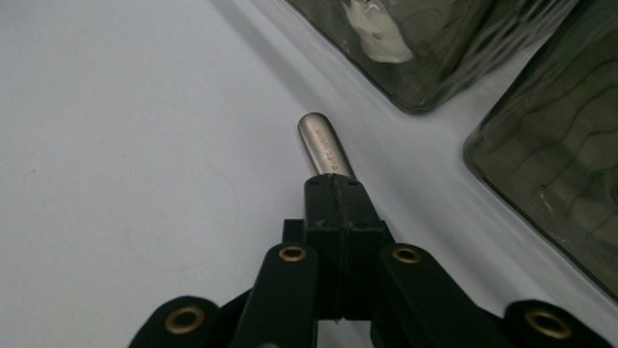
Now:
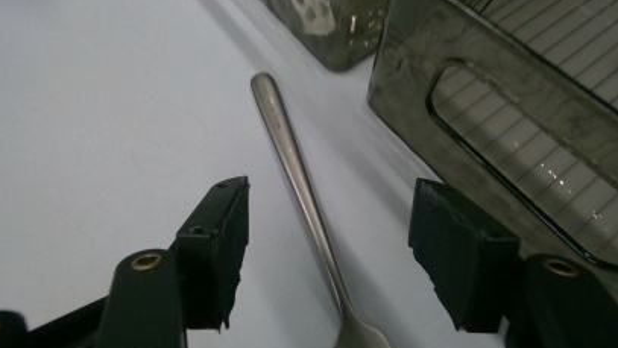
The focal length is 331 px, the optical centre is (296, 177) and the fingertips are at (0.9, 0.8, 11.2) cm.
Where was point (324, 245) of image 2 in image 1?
out of view
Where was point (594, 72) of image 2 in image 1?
out of view
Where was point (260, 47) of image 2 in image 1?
[305, 76]
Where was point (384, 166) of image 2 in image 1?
[501, 256]
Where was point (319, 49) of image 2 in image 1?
[390, 83]
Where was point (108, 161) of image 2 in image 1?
[89, 242]
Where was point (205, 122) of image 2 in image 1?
[235, 182]
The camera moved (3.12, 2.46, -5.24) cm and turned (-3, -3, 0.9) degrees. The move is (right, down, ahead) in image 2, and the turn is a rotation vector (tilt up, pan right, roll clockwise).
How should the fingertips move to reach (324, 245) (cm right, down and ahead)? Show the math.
In image 1: out of view, so can't triangulate
Depth by eye ≈ 14.4 cm
Right of the camera = (x - centre x) · depth / focal length = (324 - 296) · 14.4 / 331 = 1.2 cm
Down from the camera = (y - centre y) · depth / focal length = (245 - 177) · 14.4 / 331 = 3.0 cm
Offset = (right, down, depth) - fingertips = (1.2, 3.0, 14.4) - (0.9, 0.8, 11.2) = (0.3, 2.2, 3.2) cm
Between the fingers? no
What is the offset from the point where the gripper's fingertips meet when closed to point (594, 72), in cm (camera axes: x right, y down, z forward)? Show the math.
In image 1: out of view, so can't triangulate
Depth by eye ≈ 17.2 cm
Right of the camera = (x - centre x) · depth / focal length = (594 - 296) · 17.2 / 331 = 15.5 cm
Down from the camera = (y - centre y) · depth / focal length = (72 - 177) · 17.2 / 331 = -5.5 cm
Offset = (right, down, depth) - fingertips = (15.5, -5.5, 17.2) - (0.9, 0.8, 11.2) = (14.6, -6.3, 6.0) cm
Between the fingers? no
